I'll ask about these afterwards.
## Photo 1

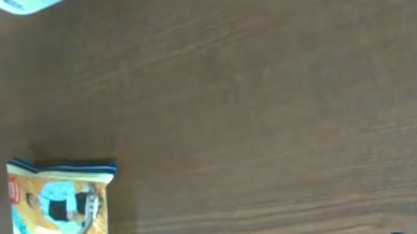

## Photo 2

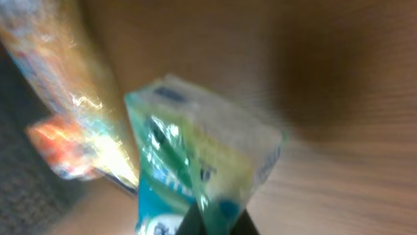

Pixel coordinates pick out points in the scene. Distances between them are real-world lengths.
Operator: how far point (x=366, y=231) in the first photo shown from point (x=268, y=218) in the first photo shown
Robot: About 76 millimeters.
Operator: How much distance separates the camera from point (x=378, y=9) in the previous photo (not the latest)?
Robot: About 369 millimeters.
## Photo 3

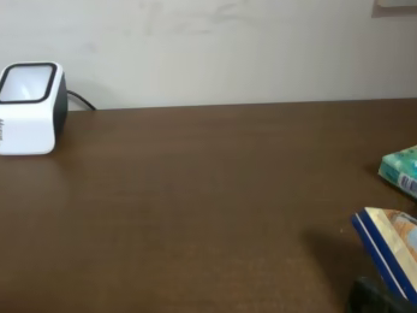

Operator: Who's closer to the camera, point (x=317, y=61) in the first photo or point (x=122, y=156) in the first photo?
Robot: Point (x=317, y=61) in the first photo.
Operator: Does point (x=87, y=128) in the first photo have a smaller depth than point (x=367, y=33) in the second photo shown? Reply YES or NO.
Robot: NO.
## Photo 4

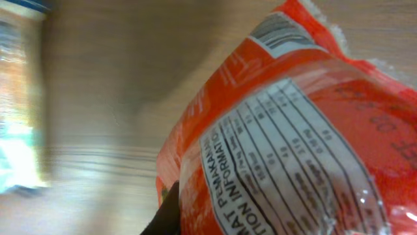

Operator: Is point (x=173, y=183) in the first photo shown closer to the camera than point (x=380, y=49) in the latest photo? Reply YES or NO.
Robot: NO.
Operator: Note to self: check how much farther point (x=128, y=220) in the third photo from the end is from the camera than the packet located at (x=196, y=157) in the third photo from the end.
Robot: About 296 millimeters.
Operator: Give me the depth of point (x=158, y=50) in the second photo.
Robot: About 155 millimeters.
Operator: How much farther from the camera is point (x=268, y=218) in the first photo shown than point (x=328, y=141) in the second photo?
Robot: 304 millimeters.
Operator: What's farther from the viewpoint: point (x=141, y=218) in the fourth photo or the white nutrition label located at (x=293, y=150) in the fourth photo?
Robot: Point (x=141, y=218) in the fourth photo.
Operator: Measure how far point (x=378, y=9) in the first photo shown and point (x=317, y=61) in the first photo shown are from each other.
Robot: About 59 millimeters.
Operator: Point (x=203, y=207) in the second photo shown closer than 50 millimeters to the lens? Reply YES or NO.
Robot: NO.
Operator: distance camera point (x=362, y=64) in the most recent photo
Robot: About 159 millimeters.
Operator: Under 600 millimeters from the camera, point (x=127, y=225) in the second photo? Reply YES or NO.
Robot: YES.
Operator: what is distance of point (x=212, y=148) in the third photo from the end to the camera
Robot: About 79 millimeters.
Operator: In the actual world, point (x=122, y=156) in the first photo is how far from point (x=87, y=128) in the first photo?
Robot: About 50 millimeters.
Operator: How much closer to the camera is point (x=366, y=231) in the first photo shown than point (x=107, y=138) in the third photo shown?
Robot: 146 millimeters.
